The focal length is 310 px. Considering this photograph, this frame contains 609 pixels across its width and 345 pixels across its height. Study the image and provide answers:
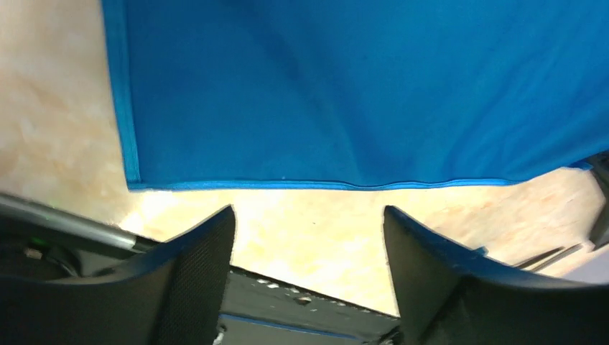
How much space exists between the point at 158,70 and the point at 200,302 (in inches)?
4.55

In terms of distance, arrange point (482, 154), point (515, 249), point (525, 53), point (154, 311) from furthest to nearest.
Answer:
point (515, 249), point (482, 154), point (525, 53), point (154, 311)

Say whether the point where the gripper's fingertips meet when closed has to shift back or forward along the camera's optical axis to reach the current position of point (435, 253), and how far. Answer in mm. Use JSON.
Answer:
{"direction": "back", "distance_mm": 61}

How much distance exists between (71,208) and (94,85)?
86 mm

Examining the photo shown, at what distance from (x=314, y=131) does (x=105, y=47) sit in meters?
0.124

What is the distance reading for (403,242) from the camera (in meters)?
0.115

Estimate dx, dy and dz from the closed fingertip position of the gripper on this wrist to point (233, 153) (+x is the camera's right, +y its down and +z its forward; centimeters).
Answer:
(-4.9, -3.2, 5.2)

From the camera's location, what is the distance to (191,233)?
0.107 meters

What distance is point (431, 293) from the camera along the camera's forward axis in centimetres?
8.9

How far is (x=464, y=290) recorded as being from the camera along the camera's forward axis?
0.230 ft

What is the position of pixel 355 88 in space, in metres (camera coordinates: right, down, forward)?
(0.030, -0.054, 0.199)

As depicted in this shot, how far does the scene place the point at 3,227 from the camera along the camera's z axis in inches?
7.09

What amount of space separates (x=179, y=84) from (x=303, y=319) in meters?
0.334

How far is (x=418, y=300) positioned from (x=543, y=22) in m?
0.223

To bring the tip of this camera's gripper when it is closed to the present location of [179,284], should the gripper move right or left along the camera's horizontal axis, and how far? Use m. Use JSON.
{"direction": "left", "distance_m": 0.036}

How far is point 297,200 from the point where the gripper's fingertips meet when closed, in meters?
0.101

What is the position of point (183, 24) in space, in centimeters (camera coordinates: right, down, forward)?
(-6.0, -7.0, 14.6)

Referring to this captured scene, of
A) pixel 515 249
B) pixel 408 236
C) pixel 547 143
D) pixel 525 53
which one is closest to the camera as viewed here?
pixel 408 236

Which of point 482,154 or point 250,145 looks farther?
point 482,154

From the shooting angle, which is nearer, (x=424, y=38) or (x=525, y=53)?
(x=424, y=38)

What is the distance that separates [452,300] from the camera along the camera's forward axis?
0.076 meters

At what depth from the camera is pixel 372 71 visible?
0.640 feet

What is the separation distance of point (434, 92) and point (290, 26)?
11.8 centimetres

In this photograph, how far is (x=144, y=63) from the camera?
15.1cm

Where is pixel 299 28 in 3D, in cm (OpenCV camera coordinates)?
(-0.5, -7.6, 16.4)

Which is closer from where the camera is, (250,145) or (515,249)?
(250,145)

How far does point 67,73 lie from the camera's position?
144 mm
